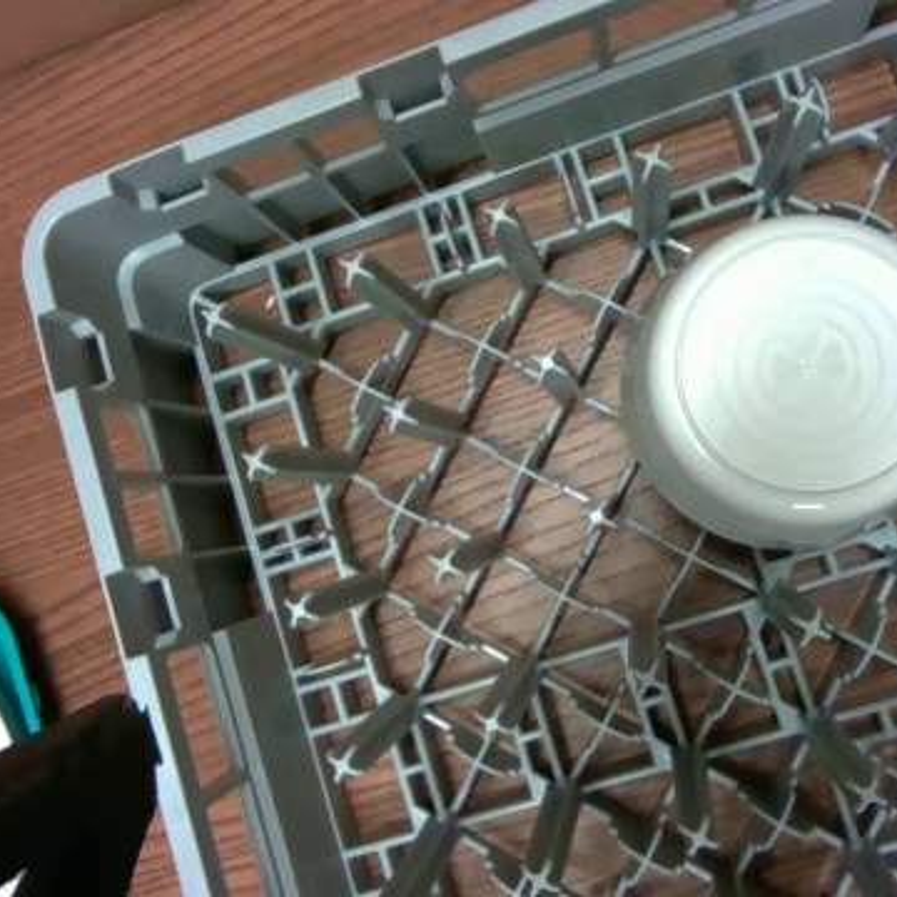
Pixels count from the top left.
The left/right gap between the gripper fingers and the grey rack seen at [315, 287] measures 10 cm to the left.
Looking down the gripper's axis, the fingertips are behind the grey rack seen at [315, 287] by 28 cm.
